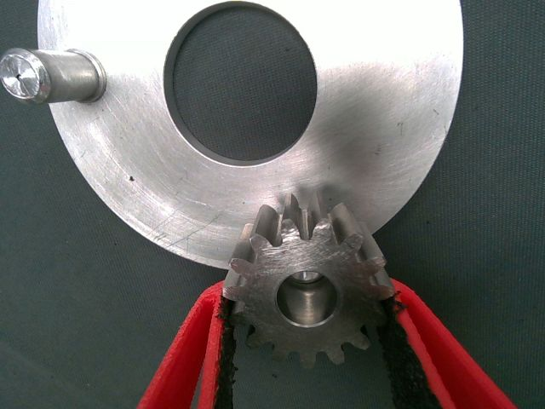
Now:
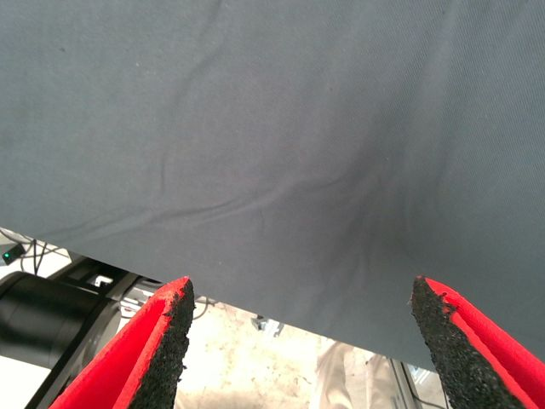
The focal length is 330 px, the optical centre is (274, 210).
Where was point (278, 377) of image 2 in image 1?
out of view
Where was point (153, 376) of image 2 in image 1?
on the gripper
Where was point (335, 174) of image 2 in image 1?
out of view
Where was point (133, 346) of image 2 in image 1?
on the gripper
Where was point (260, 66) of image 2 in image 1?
out of view
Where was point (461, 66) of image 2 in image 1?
out of view
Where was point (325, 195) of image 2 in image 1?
out of view
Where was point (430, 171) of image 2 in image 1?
out of view
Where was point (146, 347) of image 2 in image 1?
on the gripper
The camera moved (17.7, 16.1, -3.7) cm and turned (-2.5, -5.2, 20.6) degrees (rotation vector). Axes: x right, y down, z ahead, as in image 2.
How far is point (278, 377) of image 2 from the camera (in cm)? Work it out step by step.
Match in image 1: out of view, so can't triangulate
Depth by eye ≈ 172.0 cm
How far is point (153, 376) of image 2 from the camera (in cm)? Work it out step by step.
Match in image 1: it moves with the camera, so can't triangulate
Depth by eye ≈ 6.7 cm
